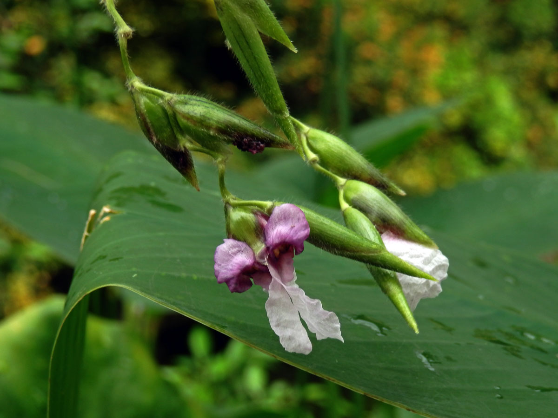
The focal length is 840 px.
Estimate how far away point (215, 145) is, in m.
0.109
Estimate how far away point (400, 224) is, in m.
0.114
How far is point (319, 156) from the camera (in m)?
0.119
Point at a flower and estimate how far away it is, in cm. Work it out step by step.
Location: (278, 279)
Opposite edges: (257, 215), (311, 349)
Apparent size = √((311 - 257)² + (349 - 215)²) = 144 px
Physical size ≈ 1.8 cm
Depth = focal length · physical size / apparent size = 840 · 1.8 / 144 = 10.5 cm
